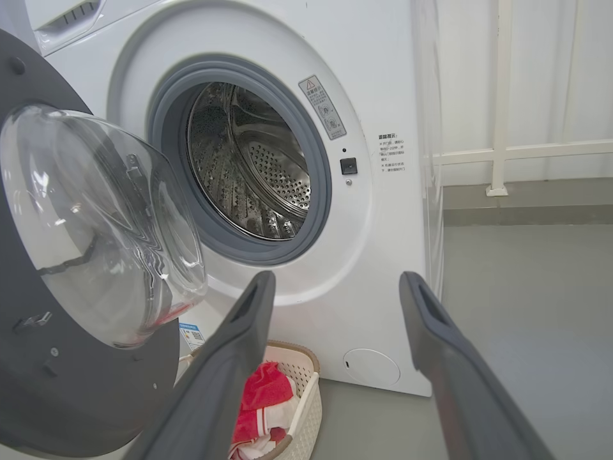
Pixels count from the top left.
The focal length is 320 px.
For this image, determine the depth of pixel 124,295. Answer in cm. 29.4 centimetres.
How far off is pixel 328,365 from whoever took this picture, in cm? 60.0 centimetres.
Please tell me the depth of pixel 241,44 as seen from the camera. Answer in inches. 15.2 inches.
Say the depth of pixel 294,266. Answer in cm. 54.1 centimetres.
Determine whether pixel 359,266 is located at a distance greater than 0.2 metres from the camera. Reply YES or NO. YES.
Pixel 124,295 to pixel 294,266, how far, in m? 0.287 metres.
